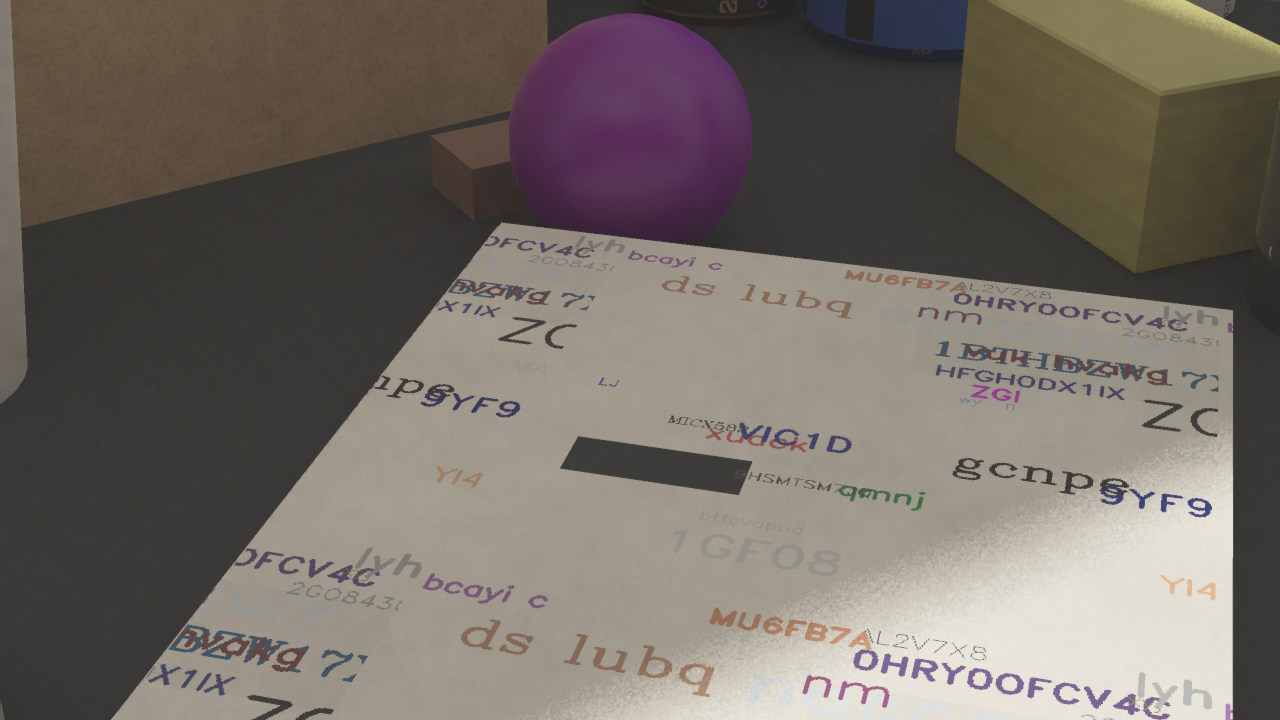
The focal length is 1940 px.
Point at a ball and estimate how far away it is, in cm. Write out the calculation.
Pixel: (630, 131)
Edge pixels: (511, 111), (751, 140)
Size in pixels = sqrt((751 - 511)^2 + (140 - 111)^2) = 242 px
Physical size: about 5.5 cm
Depth = focal length * physical size / size in pixels = 1940 * 5.5 / 242 = 44.1 cm
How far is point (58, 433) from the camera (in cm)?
39.0
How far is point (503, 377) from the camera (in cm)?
37.0
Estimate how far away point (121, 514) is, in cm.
36.5
